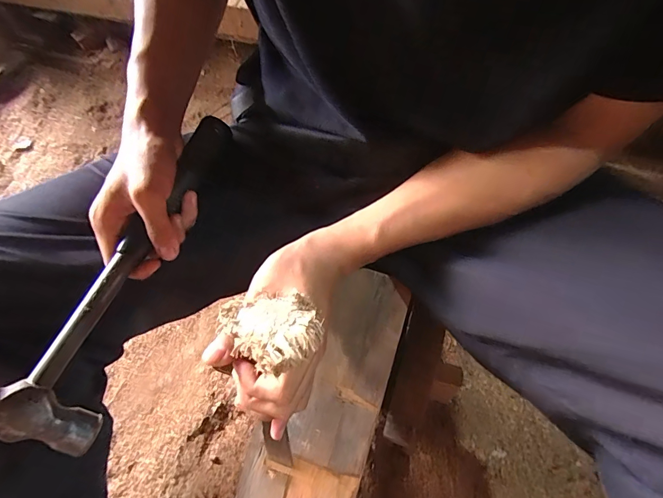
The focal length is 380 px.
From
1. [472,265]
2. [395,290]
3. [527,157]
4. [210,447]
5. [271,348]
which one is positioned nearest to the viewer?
[271,348]

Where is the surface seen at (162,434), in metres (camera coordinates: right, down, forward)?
(-0.231, 0.253, 0.509)

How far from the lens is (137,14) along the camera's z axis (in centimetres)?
34.0

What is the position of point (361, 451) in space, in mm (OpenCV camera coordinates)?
(27, 186, 349)

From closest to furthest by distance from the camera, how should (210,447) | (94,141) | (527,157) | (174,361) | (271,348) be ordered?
(271,348) → (527,157) → (210,447) → (174,361) → (94,141)

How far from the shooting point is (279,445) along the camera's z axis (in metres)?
0.36

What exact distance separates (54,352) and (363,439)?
0.879 feet

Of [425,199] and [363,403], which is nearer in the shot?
[425,199]

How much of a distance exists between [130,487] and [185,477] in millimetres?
73

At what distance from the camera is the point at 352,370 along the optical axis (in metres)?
0.35

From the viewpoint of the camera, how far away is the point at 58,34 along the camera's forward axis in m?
0.82

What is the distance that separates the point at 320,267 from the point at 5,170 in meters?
0.83

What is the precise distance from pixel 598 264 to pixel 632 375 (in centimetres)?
8.1

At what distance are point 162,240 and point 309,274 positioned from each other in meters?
0.13

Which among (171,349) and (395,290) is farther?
(171,349)

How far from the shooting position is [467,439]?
1.591 ft

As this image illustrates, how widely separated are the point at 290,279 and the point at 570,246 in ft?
0.72

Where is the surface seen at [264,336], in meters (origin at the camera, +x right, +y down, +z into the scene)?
(-0.042, 0.055, 0.239)

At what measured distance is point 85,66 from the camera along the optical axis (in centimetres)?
86.1

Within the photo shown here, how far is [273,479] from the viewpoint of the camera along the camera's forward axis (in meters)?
0.36

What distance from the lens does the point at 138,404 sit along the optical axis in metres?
0.53

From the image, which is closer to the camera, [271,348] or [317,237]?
[271,348]

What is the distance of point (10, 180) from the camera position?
753 mm
